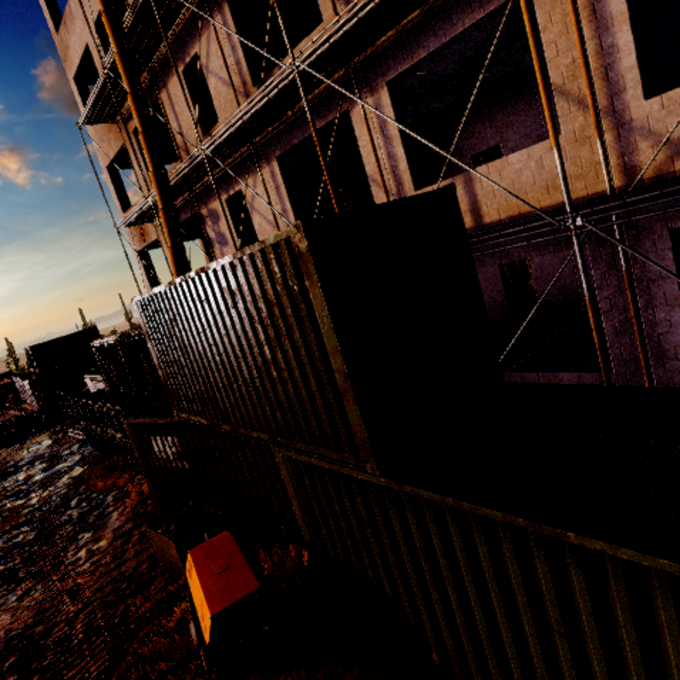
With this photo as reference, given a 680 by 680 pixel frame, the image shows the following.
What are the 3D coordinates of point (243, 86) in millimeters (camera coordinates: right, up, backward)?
(-2602, 6790, -11917)

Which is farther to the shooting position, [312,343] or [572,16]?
[572,16]

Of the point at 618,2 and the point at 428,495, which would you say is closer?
the point at 428,495

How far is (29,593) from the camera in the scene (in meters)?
9.43

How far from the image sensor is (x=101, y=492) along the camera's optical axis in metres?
13.9

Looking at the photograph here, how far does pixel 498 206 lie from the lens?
27.3 feet

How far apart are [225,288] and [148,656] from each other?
5556 millimetres

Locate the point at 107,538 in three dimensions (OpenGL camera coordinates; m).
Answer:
(-5.71, -4.83, -10.88)

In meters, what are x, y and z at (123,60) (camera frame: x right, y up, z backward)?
(-5.54, 7.10, -11.14)

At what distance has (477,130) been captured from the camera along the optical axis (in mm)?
16161

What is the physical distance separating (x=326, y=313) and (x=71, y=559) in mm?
10318

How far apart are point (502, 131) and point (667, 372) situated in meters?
11.1

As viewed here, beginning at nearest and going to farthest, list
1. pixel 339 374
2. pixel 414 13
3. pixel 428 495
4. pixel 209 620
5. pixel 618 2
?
pixel 428 495 < pixel 339 374 < pixel 209 620 < pixel 618 2 < pixel 414 13

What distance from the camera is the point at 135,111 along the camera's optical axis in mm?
11356

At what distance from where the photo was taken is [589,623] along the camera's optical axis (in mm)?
3331

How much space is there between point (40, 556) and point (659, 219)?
48.3 ft

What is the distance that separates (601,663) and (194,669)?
5.30 meters

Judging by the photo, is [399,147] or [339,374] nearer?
[339,374]

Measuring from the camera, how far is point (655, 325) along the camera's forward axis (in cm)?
730

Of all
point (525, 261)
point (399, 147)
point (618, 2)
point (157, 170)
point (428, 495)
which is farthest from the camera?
point (525, 261)

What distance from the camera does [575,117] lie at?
704 centimetres

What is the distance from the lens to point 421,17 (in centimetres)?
809

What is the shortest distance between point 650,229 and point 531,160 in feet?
6.86
